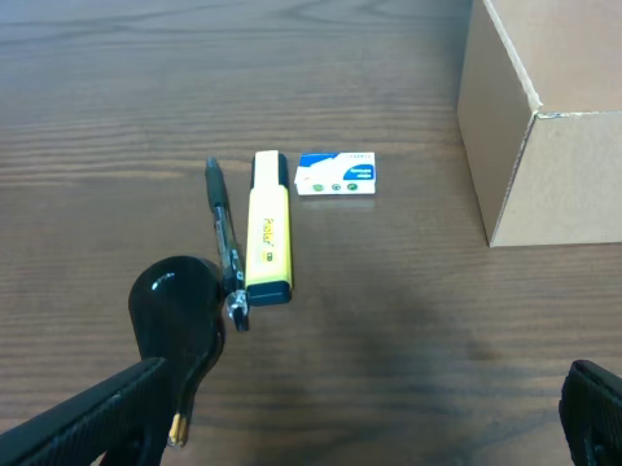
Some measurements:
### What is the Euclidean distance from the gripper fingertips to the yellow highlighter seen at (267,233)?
167 mm.

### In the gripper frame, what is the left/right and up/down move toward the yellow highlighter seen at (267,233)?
Left: 57 mm, down: 37 mm.

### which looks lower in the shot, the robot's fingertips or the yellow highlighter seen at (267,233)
The robot's fingertips.

